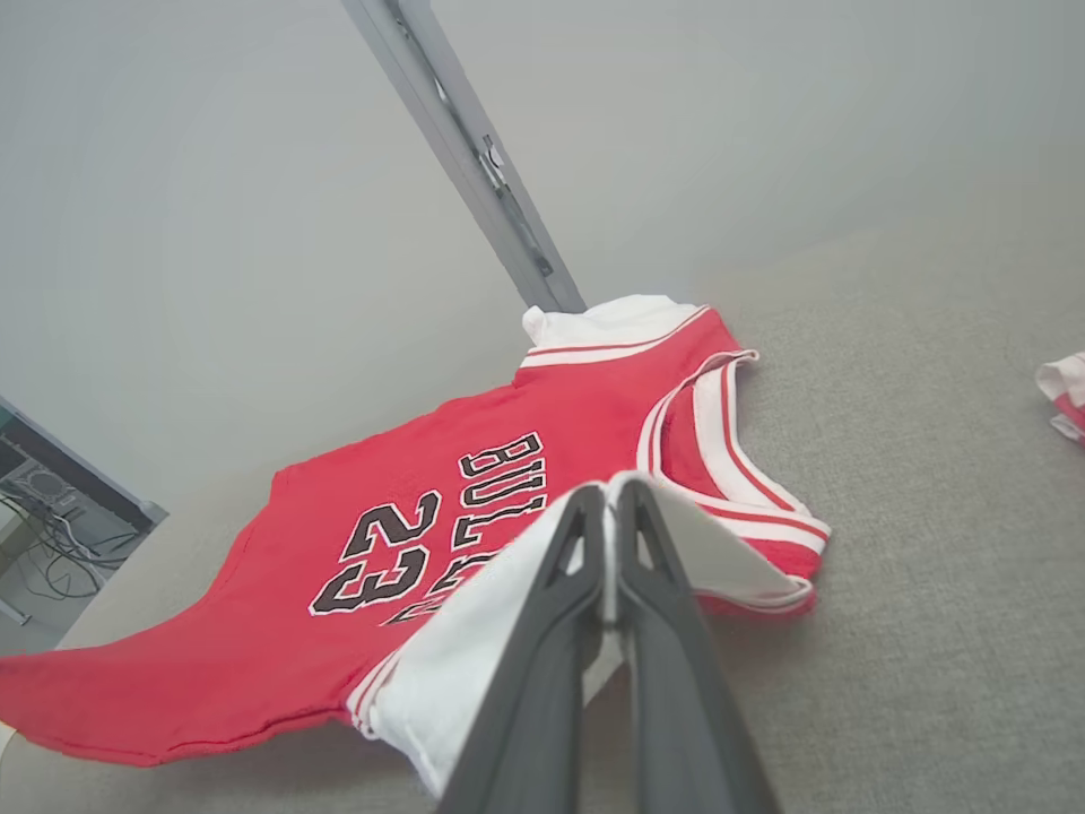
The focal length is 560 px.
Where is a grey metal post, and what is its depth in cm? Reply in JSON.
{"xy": [492, 179], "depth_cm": 68.7}
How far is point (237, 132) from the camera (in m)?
0.662
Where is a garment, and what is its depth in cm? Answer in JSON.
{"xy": [391, 516], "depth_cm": 37.6}
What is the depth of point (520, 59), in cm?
60.1
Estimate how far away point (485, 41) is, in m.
0.593
